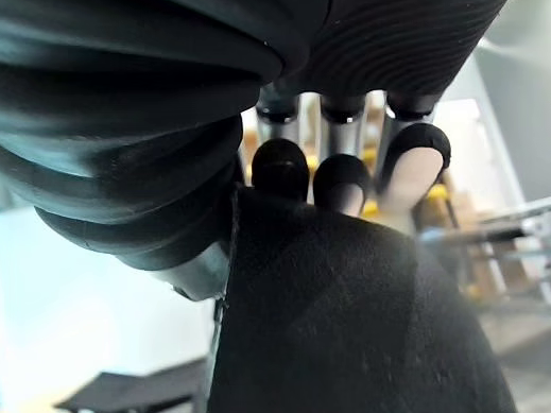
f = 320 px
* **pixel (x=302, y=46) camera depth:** 6.9 centimeters
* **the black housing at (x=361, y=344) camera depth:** 6.5 centimeters
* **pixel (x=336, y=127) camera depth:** 12.2 centimeters
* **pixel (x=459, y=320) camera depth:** 7.5 centimeters
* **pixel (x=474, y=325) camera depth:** 7.7 centimeters
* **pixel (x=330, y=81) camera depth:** 9.1 centimeters
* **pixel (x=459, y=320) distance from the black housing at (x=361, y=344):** 2.9 centimeters
